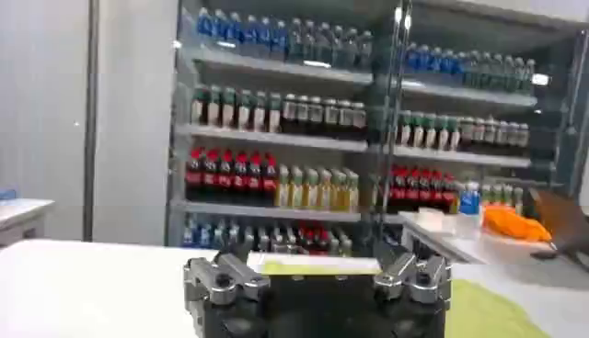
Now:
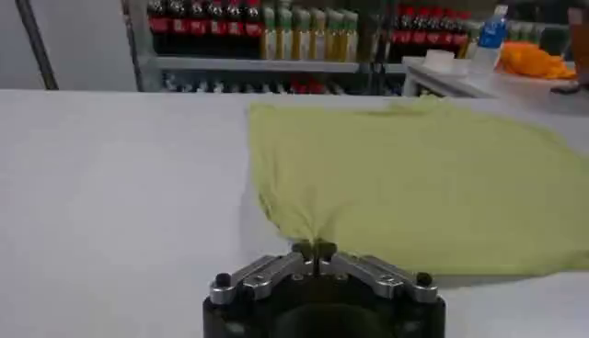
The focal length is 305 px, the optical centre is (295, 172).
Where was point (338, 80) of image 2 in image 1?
[342, 226]
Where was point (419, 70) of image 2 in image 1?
[413, 226]
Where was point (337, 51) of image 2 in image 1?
[341, 204]
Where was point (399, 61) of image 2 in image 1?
[396, 214]
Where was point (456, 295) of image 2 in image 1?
out of view
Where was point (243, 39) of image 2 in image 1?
[260, 191]
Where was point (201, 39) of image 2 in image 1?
[225, 190]
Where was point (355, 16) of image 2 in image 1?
[356, 176]
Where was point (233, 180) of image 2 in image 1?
out of view
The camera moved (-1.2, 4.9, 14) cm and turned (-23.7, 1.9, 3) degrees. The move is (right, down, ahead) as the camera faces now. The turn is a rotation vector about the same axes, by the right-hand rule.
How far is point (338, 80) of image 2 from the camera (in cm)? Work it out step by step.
Same point in image 1: (342, 226)
Lens distortion: small
Without the rotation = (342, 226) rotated by (23.7, -1.9, -3) degrees = (332, 96)
Shift in y = 96 - 80 = 16 px
Pixels from centre = 96 - 172 = -76 px
Depth = (focal length * move down - pixels from centre * move ahead) / shift = (305 * 4.9 - (-76) * 14) / 16 = (1494.5 - (-1064)) / 16 = 2558.5 / 16 = 159.9 cm
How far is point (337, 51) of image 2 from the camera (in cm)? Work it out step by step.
Same point in image 1: (341, 204)
Lens distortion: small
Without the rotation = (341, 204) rotated by (23.7, -1.9, -3) degrees = (331, 72)
Shift in y = 72 - 51 = 21 px
Pixels from centre = 72 - 172 = -100 px
Depth = (focal length * move down - pixels from centre * move ahead) / shift = (305 * 4.9 - (-100) * 14) / 21 = (1494.5 - (-1400)) / 21 = 2894.5 / 21 = 137.8 cm
